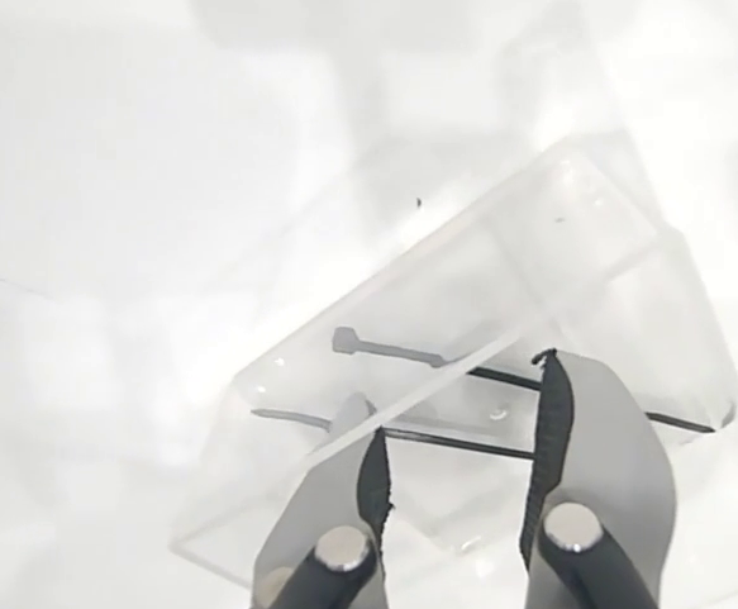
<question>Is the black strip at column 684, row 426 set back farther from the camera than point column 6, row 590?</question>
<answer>No</answer>
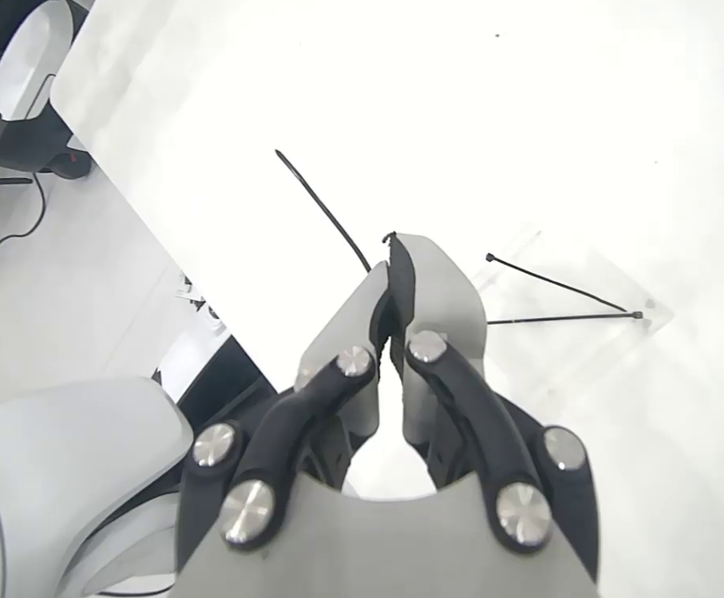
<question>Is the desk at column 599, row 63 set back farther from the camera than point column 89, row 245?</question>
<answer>No</answer>
